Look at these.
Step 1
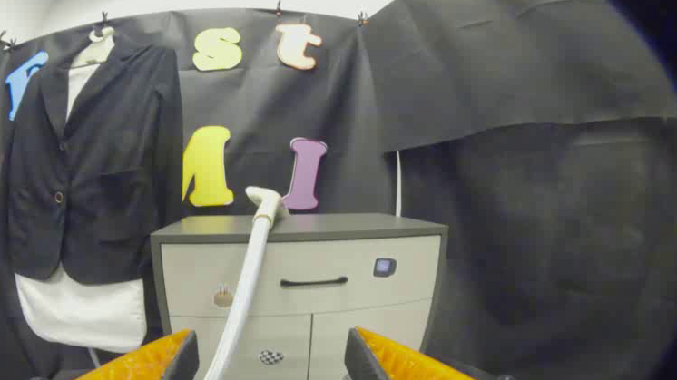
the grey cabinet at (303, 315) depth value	46 cm
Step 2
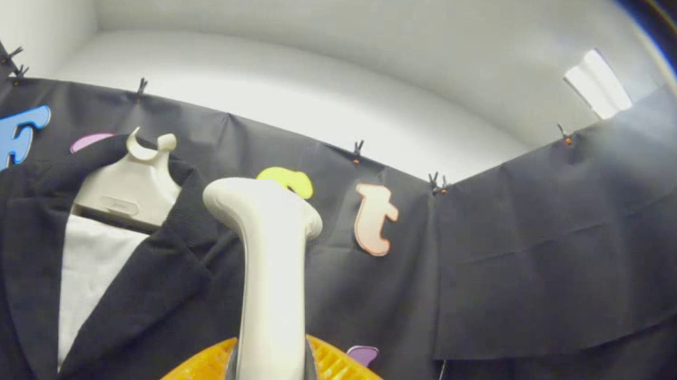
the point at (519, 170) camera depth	89 cm
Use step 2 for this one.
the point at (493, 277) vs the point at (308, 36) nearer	the point at (493, 277)
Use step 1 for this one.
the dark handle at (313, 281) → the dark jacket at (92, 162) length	49 cm
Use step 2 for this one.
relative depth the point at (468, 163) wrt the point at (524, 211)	69 cm
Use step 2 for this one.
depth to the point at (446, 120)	167 cm
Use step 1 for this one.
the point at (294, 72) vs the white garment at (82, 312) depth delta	71 cm
